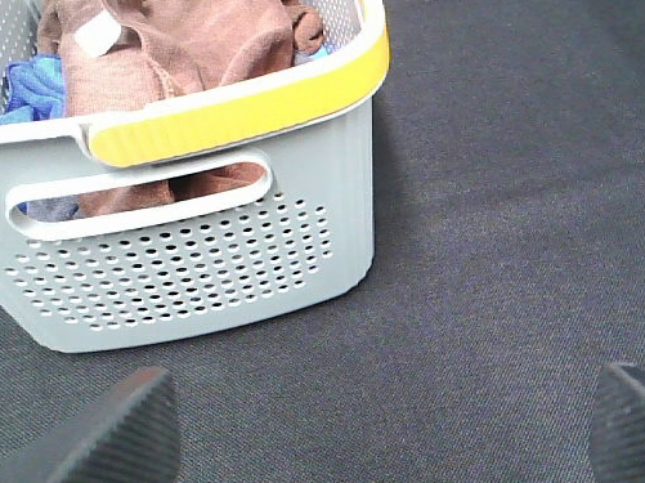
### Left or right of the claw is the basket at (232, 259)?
left

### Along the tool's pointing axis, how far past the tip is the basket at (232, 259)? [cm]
23.8 cm

